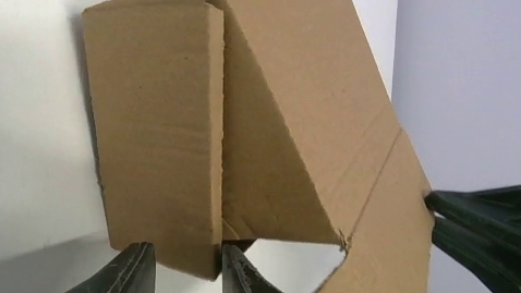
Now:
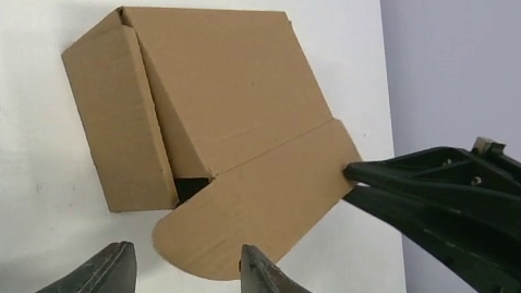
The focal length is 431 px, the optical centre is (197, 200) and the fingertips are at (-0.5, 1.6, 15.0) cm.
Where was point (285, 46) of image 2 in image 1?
[355, 37]
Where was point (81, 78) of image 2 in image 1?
[106, 61]
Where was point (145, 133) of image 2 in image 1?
[200, 174]
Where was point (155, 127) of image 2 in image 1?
[216, 169]
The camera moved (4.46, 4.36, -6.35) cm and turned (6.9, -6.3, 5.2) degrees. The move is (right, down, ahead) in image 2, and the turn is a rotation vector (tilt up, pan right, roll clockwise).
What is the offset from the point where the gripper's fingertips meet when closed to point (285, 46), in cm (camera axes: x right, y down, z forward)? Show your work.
Match in image 1: (355, 37)
Lens distortion: small
Corrected for the turn = (355, 37) rotated by (-6.9, 6.3, -5.2) degrees = (390, 72)
Shift in x = 390 - 285 = 105 px
Pixels from centre = 390 - 197 = 193 px
Depth = (focal length · move right - pixels from centre · move ahead) / shift = (431 · 4.46 - 193 · (-6.35)) / 105 = (1922.26 - (-1225.55)) / 105 = 3147.81 / 105 = 30.0 cm
Right of the camera = (x - centre x) · depth / focal length = (285 - 197) · 30.0 / 431 = 6.1 cm
Down from the camera = (y - centre y) · depth / focal length = (46 - 200) · 30.0 / 431 = -10.7 cm
From the fingertips = (right, down, depth) - fingertips = (6.1, -10.7, 30.0) - (-0.5, 1.6, 15.0) = (6.6, -12.3, 15.0) cm
Would closing now pinch that exact spot? no
